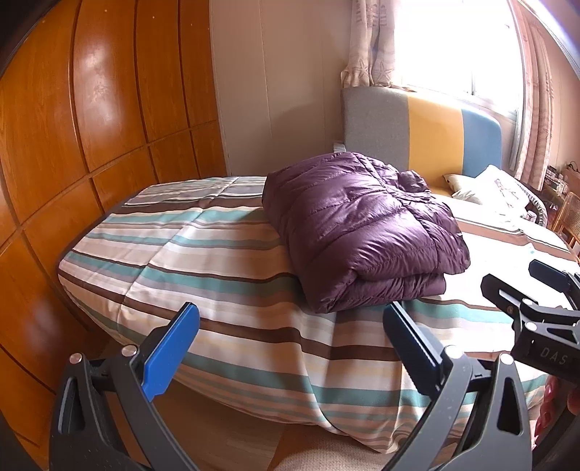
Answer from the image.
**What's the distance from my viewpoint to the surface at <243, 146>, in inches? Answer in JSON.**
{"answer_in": 60.0}

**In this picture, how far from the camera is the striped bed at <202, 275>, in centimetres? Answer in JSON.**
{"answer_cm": 34.8}

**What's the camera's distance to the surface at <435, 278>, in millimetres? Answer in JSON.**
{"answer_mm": 243}

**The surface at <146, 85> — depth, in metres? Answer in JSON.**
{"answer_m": 0.725}

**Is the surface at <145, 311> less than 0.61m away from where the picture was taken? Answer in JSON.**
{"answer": true}

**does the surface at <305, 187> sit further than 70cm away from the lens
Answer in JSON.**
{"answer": false}

